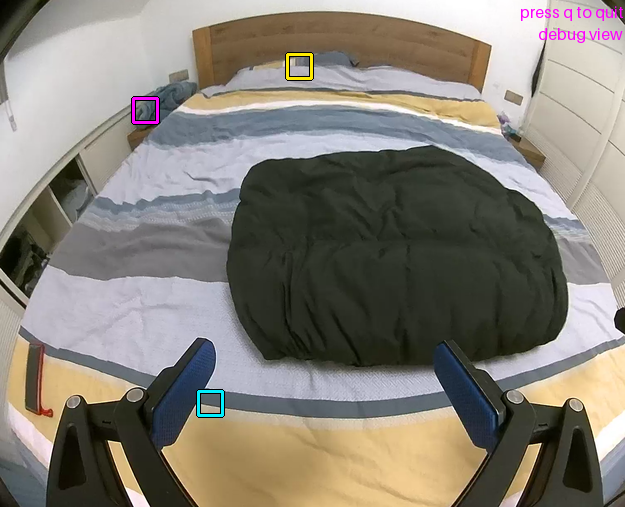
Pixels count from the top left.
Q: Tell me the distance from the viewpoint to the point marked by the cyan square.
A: around 27.9 cm
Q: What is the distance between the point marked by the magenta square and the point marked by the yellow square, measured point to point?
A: around 98.3 cm
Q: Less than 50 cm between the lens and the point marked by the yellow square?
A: no
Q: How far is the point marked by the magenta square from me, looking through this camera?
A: around 118.4 cm
